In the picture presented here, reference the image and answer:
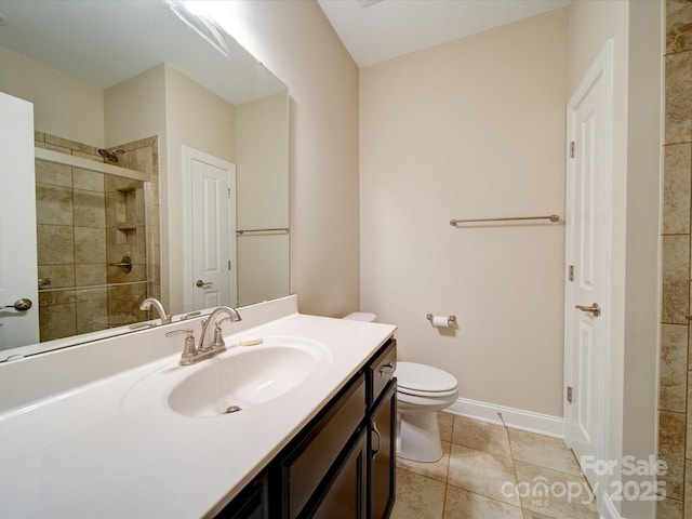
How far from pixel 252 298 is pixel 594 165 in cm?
170

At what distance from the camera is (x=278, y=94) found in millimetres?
1288

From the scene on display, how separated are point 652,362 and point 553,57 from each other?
172 cm

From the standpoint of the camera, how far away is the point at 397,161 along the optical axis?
2.03 m

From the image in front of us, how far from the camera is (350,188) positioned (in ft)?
6.63

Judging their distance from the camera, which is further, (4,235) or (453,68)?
(453,68)

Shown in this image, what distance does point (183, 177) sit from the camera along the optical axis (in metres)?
0.89

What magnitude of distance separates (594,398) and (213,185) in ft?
6.29

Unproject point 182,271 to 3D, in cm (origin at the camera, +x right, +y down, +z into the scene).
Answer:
(-55, 4, 88)

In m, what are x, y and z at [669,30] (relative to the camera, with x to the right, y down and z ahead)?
(1.13, -0.80, 0.93)

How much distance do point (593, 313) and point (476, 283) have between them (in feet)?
2.09

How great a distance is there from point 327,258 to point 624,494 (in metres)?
1.63

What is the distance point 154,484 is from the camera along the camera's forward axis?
36cm

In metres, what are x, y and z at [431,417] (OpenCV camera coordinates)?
(0.48, 0.88, 1.47)

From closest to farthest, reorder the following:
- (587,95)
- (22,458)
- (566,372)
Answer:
(22,458)
(587,95)
(566,372)

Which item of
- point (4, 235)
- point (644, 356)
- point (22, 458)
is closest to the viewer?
point (22, 458)

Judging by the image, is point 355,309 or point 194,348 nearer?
point 194,348

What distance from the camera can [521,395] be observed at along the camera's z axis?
173 cm

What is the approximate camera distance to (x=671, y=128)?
93 cm

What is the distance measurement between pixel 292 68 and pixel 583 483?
2.54m

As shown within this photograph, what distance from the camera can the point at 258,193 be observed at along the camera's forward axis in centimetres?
120

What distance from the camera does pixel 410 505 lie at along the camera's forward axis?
1205mm

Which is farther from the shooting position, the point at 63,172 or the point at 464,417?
the point at 464,417
